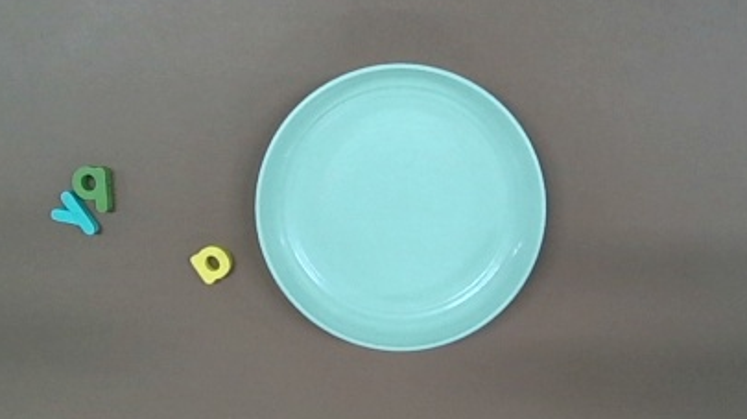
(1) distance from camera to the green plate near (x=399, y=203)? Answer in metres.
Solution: 0.507 metres
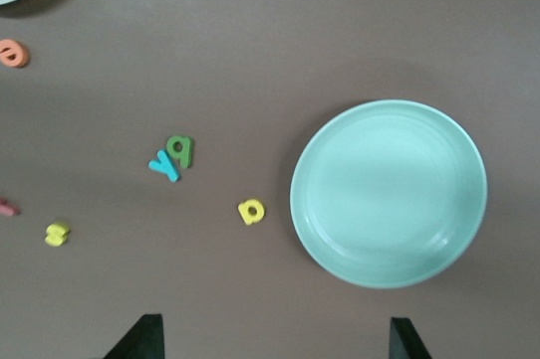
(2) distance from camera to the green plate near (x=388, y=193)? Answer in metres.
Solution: 0.409 metres
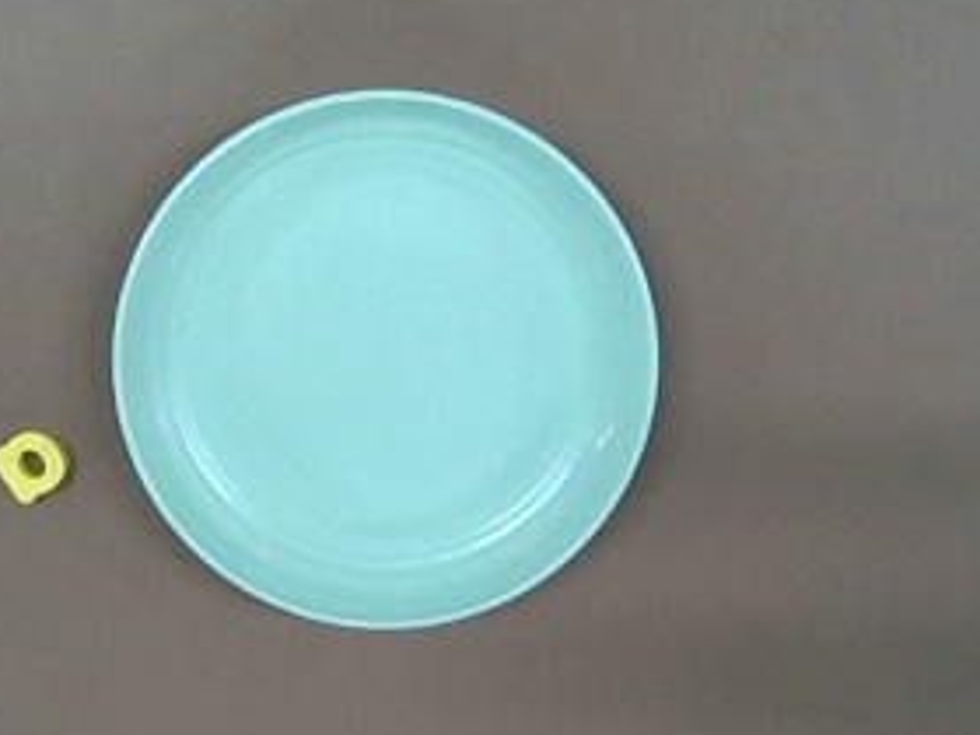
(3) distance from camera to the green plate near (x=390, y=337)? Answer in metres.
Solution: 0.511 metres
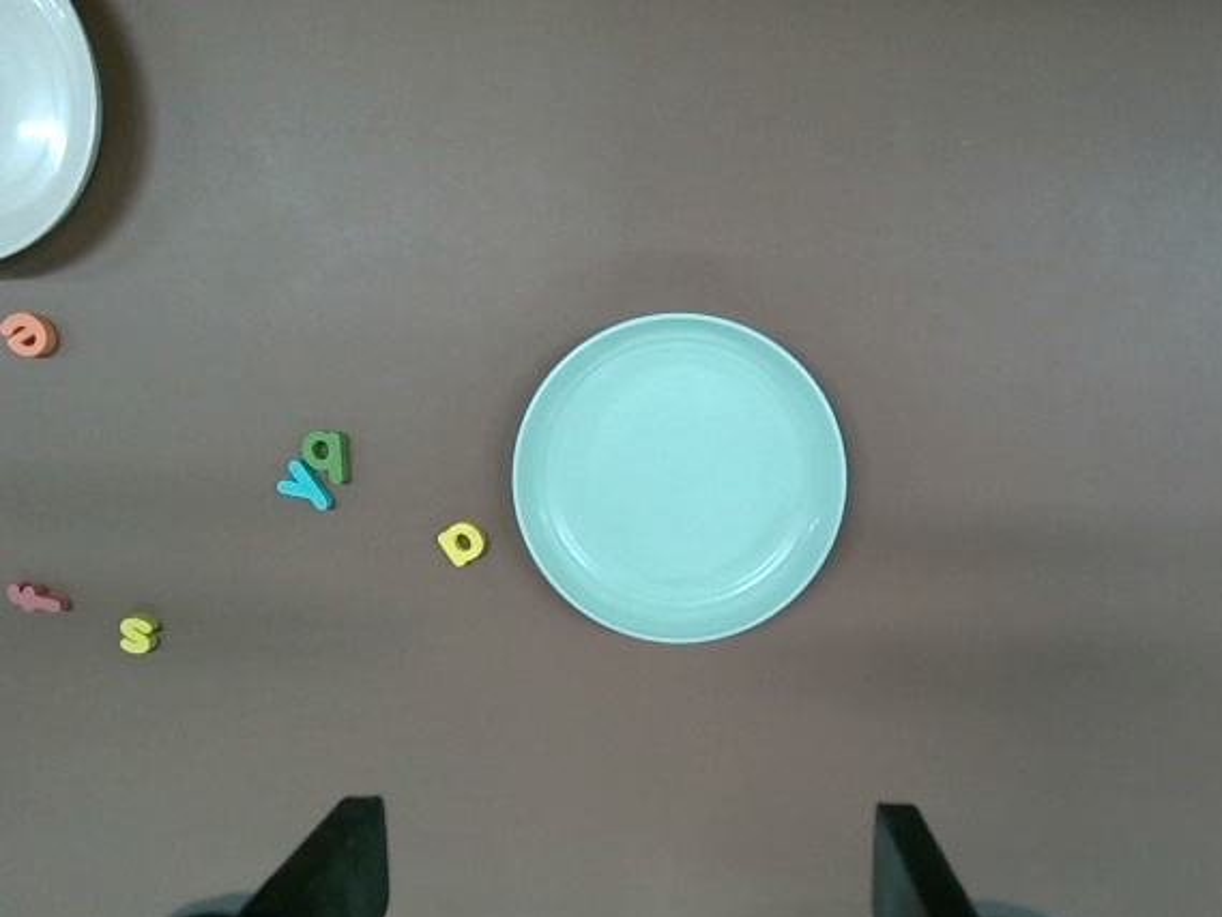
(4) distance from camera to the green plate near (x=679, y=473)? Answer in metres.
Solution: 0.513 metres
